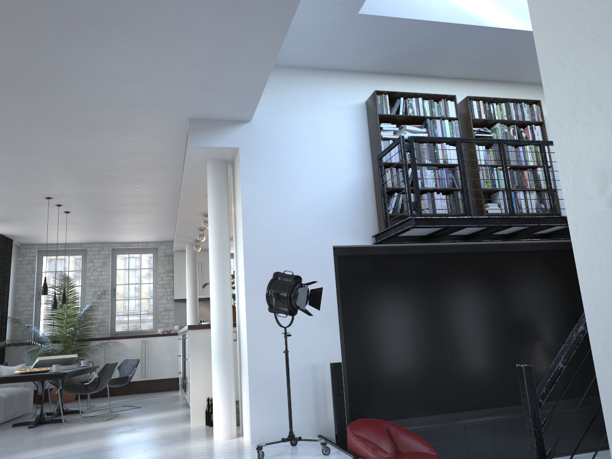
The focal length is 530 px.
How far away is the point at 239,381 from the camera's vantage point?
574 cm

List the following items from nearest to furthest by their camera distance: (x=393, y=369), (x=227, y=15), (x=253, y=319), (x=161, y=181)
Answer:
(x=227, y=15) → (x=253, y=319) → (x=393, y=369) → (x=161, y=181)

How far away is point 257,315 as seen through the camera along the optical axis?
5.35 meters

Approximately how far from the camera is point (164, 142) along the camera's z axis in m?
6.28

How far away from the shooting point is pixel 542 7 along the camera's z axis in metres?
1.19

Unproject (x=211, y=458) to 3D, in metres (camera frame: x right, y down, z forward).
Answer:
(-0.82, 2.17, 4.60)

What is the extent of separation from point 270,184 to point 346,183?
0.87 m

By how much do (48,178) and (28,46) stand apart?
359cm

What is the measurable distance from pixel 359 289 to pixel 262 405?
62.5 inches

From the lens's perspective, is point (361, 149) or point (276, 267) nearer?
point (276, 267)

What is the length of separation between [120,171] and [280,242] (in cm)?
290

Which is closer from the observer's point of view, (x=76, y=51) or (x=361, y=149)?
(x=76, y=51)

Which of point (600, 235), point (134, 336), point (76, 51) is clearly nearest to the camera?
point (600, 235)

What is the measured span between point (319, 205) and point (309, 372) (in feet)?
5.77

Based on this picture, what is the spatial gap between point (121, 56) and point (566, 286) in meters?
5.66

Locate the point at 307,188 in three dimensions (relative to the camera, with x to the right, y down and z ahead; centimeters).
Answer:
(2, -22, 582)

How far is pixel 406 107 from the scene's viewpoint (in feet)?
20.1

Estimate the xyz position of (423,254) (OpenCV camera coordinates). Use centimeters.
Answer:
(136, 53, 613)

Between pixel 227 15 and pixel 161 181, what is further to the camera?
pixel 161 181

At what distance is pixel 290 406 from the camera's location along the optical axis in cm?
463

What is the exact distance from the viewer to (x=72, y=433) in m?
6.51

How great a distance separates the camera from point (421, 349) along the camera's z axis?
5842 millimetres

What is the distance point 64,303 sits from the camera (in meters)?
8.76
